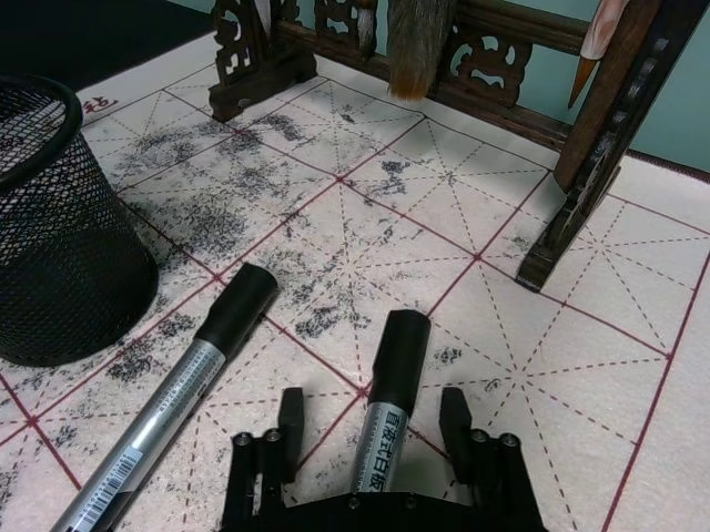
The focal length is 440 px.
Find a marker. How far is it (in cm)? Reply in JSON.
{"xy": [112, 487], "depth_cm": 15.2}
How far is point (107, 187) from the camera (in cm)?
18.6
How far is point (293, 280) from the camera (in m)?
0.23
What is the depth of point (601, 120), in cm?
18.7
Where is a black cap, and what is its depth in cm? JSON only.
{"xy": [397, 365], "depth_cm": 17.9}
